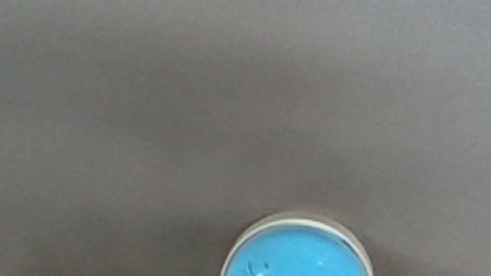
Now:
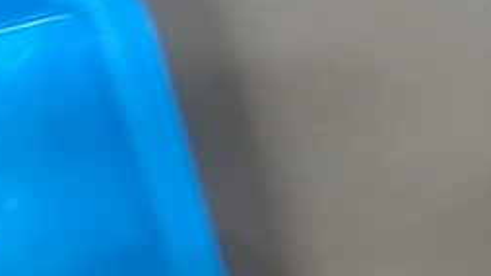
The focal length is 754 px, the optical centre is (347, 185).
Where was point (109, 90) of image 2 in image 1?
out of view
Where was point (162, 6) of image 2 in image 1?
out of view
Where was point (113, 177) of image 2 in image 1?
out of view
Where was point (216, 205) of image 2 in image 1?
out of view
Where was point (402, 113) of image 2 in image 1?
out of view
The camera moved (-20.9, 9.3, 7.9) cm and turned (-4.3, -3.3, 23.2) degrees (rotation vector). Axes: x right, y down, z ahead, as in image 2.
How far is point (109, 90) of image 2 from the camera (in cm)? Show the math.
In image 1: out of view, so can't triangulate
Depth ≈ 25.0 cm
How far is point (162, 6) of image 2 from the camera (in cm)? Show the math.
In image 1: out of view, so can't triangulate
Depth ≈ 24.6 cm
